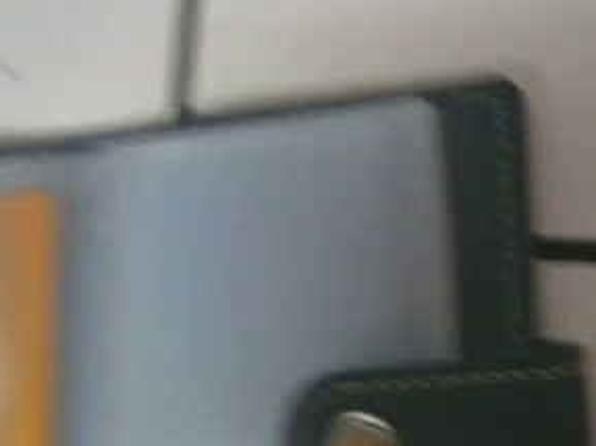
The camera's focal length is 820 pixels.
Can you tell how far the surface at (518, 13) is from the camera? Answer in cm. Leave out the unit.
13.3
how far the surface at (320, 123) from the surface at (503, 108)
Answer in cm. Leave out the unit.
2.9
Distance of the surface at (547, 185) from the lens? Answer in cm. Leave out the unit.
12.7
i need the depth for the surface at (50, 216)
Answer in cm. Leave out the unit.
15.3
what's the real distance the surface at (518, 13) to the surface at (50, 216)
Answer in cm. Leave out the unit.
9.0
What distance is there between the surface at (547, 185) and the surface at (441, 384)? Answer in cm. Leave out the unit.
3.6
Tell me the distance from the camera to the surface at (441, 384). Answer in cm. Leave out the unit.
11.7
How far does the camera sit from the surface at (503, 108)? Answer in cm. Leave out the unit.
12.8
